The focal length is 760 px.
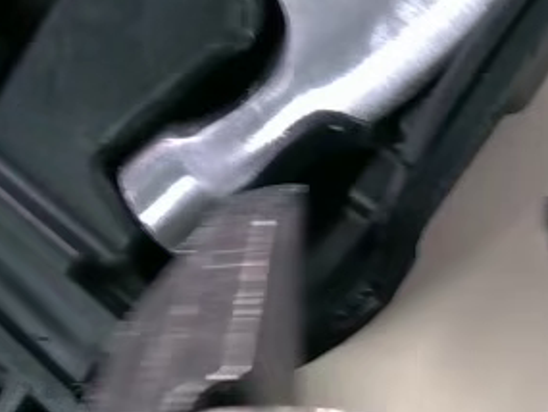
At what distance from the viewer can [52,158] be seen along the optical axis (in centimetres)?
12.1

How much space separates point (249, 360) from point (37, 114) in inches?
2.81

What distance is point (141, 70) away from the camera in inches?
4.53

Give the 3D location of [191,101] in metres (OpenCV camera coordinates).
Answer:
(-0.012, -0.016, 0.114)

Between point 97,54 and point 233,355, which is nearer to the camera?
point 233,355

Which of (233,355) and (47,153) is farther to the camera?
(47,153)

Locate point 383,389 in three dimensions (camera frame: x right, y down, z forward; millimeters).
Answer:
(17, 29, 119)

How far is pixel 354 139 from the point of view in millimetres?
102

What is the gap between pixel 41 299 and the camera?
11.9 cm

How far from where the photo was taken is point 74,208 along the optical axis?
11.9 cm

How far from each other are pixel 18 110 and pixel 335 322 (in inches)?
2.35

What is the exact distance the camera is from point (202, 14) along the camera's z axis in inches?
4.38

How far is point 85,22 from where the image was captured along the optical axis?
4.70 inches

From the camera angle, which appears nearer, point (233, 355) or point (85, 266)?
point (233, 355)

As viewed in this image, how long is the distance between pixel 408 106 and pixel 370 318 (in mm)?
31

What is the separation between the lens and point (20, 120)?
12.3cm

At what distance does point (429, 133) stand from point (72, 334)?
0.199 ft

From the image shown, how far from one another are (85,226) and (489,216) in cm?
6.2

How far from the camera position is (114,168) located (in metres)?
0.118

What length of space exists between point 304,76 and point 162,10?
26 mm

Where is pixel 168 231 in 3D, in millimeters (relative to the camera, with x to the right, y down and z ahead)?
(-15, 4, 113)
